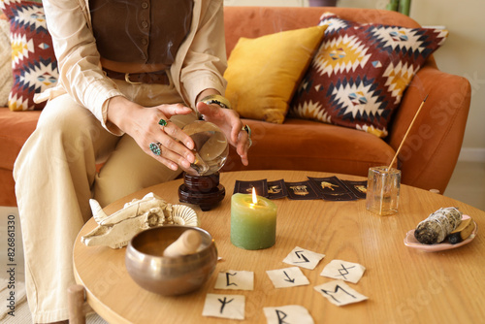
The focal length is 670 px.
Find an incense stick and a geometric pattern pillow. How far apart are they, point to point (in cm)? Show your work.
Incense stick: at (406, 133), depth ≈ 116.4 cm
Geometric pattern pillow: at (363, 73), depth ≈ 182.5 cm
Offset across the image ≈ 19.8 cm
Depth offset = 182.5 - 116.4 = 66.1 cm
Distance = √(offset across the image² + depth offset²) = √(19.8² + 66.1²) = 69.0 cm
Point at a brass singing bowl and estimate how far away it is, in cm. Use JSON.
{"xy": [169, 267], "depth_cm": 86.0}
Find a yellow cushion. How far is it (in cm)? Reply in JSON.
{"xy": [270, 72], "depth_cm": 190.8}
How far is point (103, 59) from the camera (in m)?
1.489
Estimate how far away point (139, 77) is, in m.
1.513
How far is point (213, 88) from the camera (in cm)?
148.0
